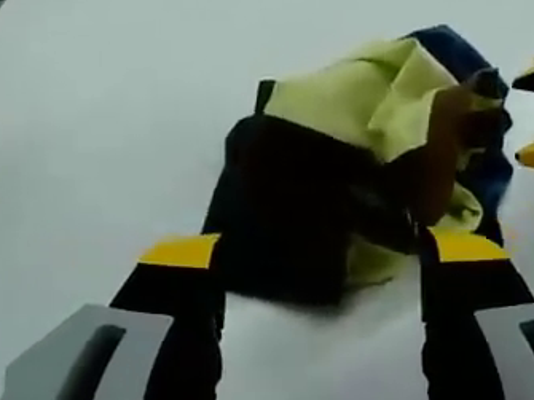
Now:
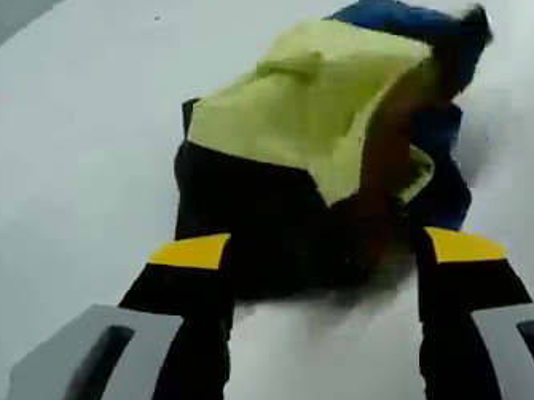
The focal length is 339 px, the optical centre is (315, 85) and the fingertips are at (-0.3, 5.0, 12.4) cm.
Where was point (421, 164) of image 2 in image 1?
[467, 208]
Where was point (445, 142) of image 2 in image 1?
[493, 196]
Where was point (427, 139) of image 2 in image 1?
[475, 184]
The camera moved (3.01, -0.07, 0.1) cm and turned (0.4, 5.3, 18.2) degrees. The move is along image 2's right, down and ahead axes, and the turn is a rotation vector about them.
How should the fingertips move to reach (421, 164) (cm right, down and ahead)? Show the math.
In image 1: (467, 208)
Lens distortion: too large to triangulate
Depth by eye ≈ 19.0 cm
Right of the camera ≈ 6.3 cm
Down from the camera ≈ 4.7 cm
From the fingertips = (right, down, depth) − fingertips = (6.3, 4.7, 19.0) − (-0.3, 5.0, 12.4) = (6.6, -0.3, 6.6) cm
Between the fingers? no
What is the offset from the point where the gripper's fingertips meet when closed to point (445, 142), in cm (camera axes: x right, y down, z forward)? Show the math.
In image 1: (493, 196)
Lens distortion: too large to triangulate
Depth by eye ≈ 20.5 cm
Right of the camera ≈ 8.4 cm
Down from the camera ≈ 3.7 cm
From the fingertips = (right, down, depth) − fingertips = (8.4, 3.7, 20.5) − (-0.3, 5.0, 12.4) = (8.7, -1.3, 8.1) cm
Between the fingers? no
